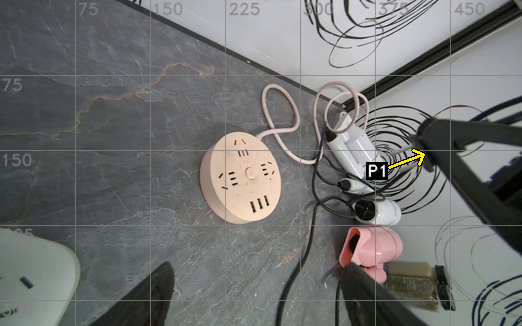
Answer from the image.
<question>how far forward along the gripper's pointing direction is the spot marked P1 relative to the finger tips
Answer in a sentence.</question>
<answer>Along the gripper's pointing direction, the spot marked P1 lies ahead of the fingertips by 5.6 cm.</answer>
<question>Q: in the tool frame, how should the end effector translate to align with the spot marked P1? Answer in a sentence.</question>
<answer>In its own frame, the gripper should go toward the spot marked P1 by 11.7 cm right and 3.6 cm up.</answer>
